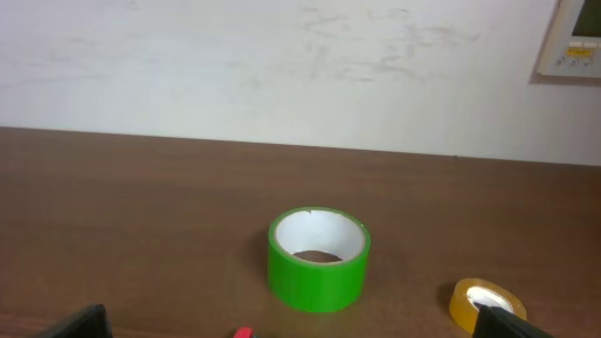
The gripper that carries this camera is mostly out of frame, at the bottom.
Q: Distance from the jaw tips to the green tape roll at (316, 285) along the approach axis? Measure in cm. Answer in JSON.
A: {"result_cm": 17.1}
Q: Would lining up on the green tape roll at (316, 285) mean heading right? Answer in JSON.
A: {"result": true}
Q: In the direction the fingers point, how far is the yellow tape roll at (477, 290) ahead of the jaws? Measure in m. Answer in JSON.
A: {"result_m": 0.189}
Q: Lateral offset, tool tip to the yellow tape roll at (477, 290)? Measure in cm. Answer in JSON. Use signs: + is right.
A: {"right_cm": 15.6}
